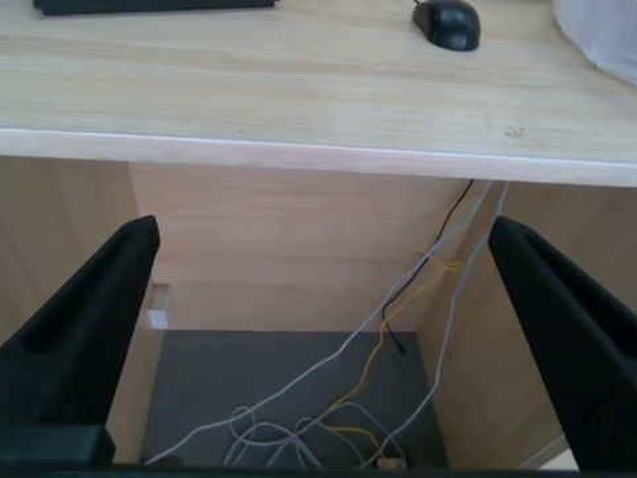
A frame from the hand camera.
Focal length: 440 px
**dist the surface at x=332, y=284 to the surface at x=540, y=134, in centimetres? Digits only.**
82.6

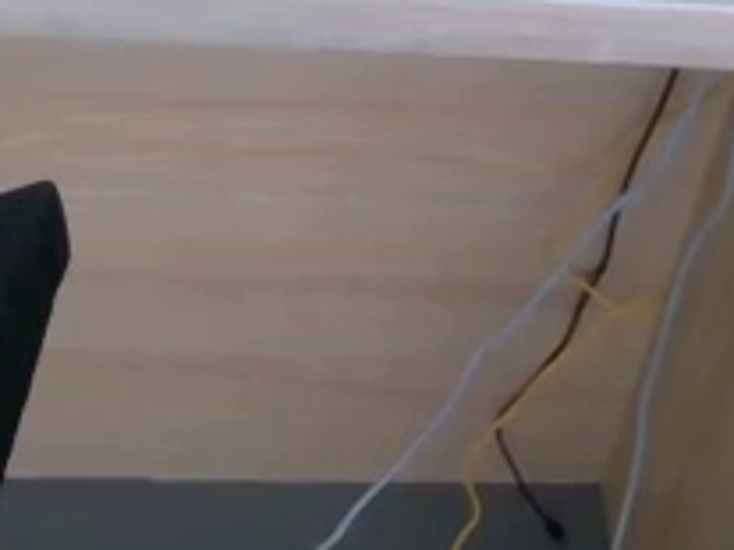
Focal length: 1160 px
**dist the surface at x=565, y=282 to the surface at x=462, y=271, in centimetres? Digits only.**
9.3

